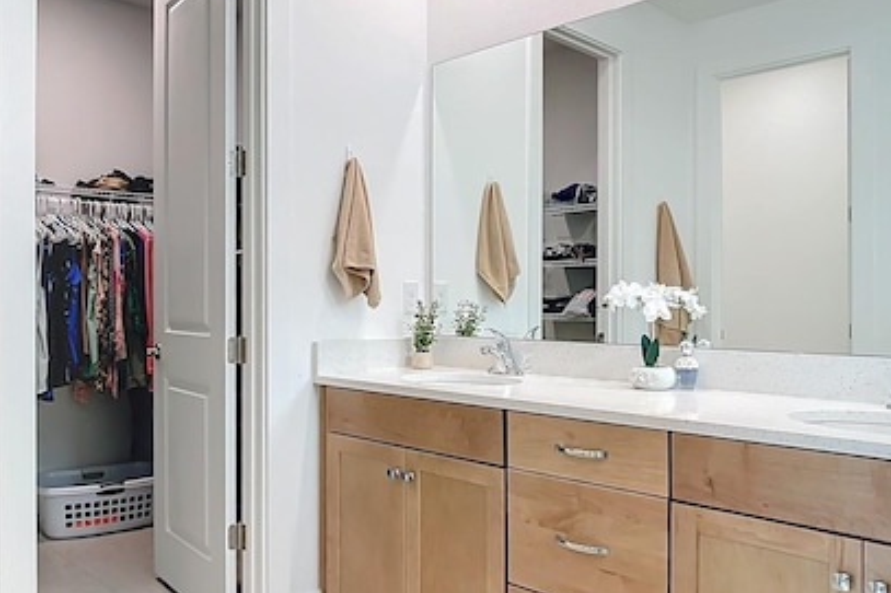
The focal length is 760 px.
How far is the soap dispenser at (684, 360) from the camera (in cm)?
216.6
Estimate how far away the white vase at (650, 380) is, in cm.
215.4
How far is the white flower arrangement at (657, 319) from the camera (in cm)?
226.0
